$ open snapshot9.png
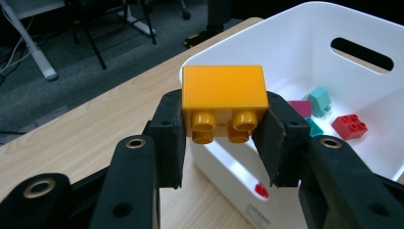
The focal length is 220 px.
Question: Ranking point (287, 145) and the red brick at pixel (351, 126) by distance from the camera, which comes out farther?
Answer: The red brick at pixel (351, 126).

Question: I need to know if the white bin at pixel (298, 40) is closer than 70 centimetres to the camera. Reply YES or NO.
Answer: YES.

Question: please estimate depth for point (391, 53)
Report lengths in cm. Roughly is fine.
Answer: Around 27 centimetres.

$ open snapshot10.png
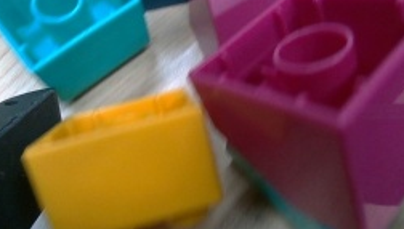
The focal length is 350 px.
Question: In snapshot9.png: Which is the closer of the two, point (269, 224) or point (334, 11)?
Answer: Point (269, 224).

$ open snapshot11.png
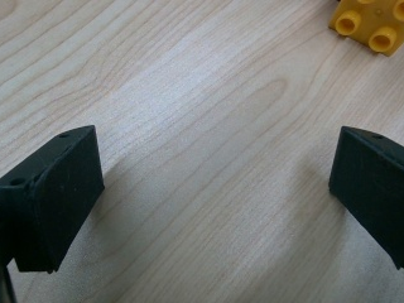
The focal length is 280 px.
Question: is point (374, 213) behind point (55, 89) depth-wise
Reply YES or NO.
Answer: NO.

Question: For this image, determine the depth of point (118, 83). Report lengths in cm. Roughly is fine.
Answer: Around 12 centimetres.

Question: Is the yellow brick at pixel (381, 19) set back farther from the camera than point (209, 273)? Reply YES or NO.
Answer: YES.

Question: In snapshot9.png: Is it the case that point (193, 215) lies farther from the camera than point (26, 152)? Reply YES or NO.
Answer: NO.

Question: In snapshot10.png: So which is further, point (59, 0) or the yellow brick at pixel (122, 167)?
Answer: Point (59, 0).

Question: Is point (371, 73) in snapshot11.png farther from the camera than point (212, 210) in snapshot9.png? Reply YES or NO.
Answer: NO.

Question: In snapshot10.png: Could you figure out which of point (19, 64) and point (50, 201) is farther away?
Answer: Point (19, 64).

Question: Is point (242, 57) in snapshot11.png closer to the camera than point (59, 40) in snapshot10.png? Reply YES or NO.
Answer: NO.

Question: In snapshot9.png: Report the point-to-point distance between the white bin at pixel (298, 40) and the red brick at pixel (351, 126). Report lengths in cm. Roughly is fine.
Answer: Around 15 centimetres.

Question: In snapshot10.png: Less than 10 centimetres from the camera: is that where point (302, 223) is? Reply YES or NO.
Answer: YES.

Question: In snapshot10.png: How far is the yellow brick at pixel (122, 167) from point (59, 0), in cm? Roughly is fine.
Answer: Around 6 centimetres.

